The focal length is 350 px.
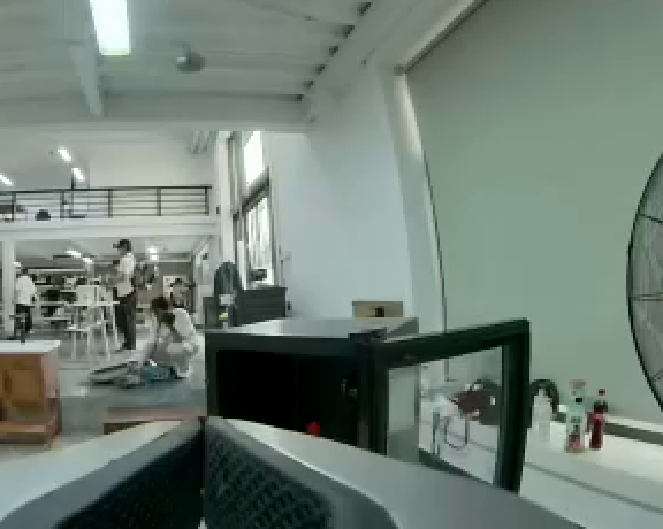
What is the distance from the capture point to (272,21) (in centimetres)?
203.8

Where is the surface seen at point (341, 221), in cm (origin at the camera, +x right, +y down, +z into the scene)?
(9.0, -34.5, 289.1)

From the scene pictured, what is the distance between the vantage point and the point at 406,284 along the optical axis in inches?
89.48

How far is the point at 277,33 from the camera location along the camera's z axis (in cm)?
217.4

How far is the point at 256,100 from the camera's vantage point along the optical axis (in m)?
2.94

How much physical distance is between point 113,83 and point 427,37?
7.702ft

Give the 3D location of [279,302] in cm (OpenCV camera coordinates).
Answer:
(-47.7, 36.3, 328.0)

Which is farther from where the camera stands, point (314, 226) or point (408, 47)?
point (314, 226)

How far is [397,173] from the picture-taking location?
227.1 cm

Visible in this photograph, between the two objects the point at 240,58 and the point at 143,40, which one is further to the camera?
the point at 240,58

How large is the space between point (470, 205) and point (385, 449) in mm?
1803

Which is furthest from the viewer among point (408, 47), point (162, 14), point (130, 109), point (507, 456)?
point (130, 109)

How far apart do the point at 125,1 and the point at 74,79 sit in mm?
1315

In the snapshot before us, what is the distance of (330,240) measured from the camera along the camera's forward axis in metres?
3.08

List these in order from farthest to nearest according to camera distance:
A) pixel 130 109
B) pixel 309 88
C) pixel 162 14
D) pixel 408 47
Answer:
pixel 309 88 > pixel 130 109 > pixel 408 47 > pixel 162 14

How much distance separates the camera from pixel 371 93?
2.38 m

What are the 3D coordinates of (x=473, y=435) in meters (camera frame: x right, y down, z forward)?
(0.298, 0.336, 0.684)

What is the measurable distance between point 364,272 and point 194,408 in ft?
5.57

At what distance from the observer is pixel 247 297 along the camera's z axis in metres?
3.15

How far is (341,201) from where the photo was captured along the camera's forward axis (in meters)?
2.87

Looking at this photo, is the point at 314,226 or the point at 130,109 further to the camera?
the point at 314,226

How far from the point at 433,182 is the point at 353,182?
651 millimetres

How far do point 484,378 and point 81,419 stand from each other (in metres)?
2.91
